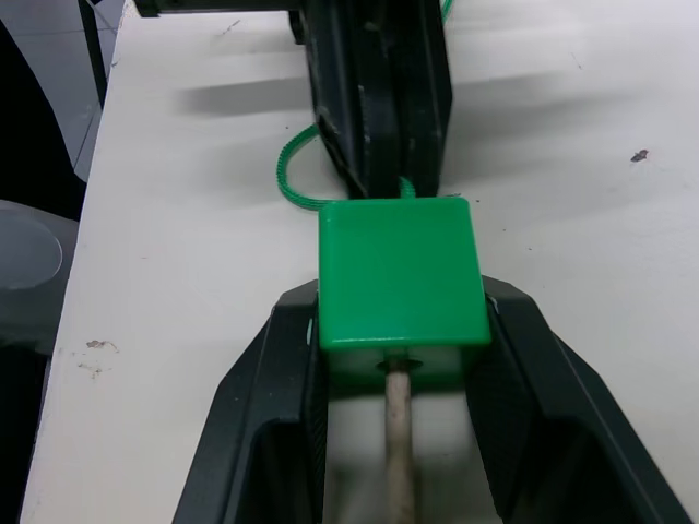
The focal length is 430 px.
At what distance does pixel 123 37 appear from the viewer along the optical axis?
0.160 metres

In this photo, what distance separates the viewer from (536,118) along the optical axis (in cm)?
13.3

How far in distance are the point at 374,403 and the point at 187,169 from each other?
0.084 m

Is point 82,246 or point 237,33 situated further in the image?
point 237,33

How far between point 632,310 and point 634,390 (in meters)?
0.020

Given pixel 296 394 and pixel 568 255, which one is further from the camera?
pixel 568 255

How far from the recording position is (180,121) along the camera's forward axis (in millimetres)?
135

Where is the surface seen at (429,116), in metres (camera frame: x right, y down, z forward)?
(0.017, -0.030, 0.090)

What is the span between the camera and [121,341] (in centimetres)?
9.6

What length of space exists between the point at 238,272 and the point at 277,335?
4.0 cm

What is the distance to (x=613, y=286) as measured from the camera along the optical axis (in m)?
0.102

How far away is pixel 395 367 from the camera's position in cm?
7.7

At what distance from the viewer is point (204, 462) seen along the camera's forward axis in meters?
0.056

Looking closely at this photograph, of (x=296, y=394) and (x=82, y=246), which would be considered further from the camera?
(x=82, y=246)

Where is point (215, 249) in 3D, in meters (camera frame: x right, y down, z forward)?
(-0.034, -0.002, 0.109)

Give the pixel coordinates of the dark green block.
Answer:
(401, 274)

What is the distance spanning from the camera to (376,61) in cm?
9.0
